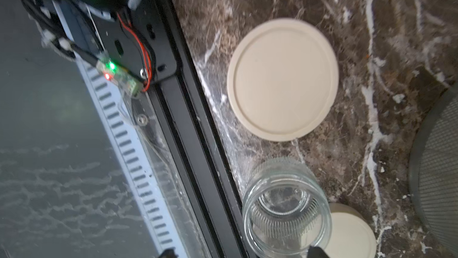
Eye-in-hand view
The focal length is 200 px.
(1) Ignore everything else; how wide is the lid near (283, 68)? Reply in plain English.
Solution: The span of the lid near (283, 68) from edge to edge is 7.7 cm.
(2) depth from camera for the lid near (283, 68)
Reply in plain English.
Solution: In this image, the depth of the lid near (283, 68) is roughly 14.2 cm.
